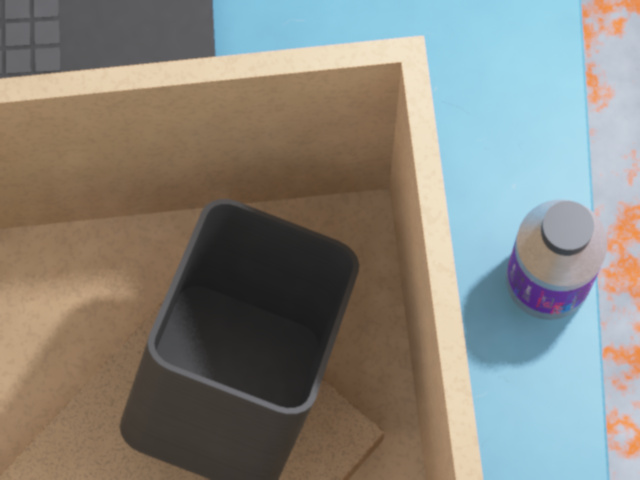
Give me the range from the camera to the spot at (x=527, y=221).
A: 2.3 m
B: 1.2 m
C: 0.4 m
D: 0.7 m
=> B
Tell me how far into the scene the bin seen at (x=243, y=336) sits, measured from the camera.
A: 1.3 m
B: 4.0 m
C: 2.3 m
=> A
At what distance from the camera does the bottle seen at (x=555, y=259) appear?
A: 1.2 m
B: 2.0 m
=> A
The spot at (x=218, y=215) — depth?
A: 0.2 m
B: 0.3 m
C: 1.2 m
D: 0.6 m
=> C
